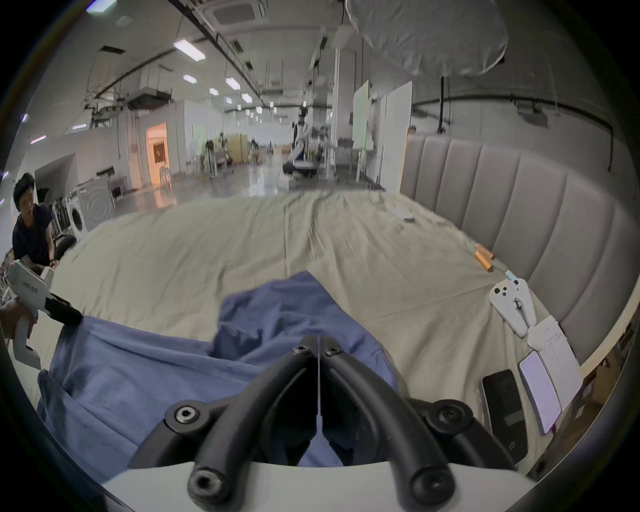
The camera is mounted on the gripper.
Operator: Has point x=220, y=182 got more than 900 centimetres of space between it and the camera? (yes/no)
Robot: no
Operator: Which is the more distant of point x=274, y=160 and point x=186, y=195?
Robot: point x=274, y=160
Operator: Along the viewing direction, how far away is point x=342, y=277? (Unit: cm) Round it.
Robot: around 35 centimetres
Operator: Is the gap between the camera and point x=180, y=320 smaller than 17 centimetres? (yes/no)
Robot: no
